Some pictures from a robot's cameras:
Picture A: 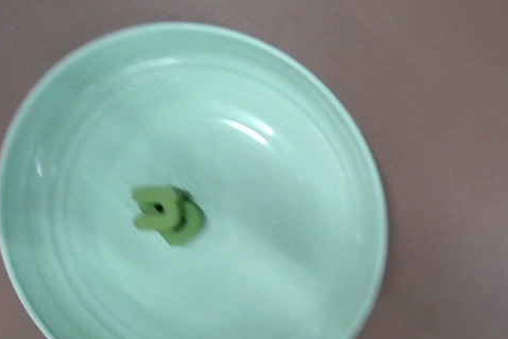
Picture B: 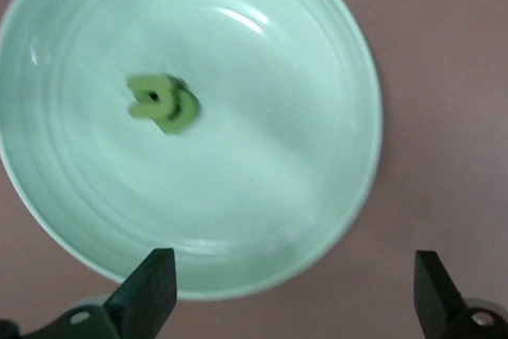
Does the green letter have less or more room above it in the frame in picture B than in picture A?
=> less
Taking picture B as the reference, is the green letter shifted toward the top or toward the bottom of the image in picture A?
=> toward the bottom
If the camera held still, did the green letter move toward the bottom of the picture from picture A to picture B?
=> no
